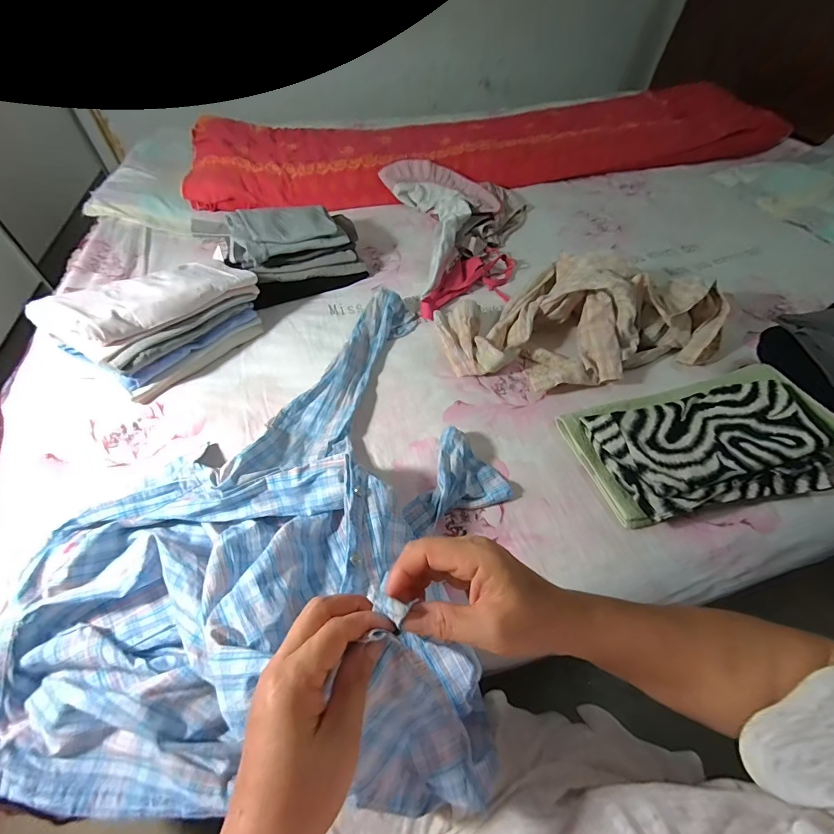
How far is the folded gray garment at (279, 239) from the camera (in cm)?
75.7
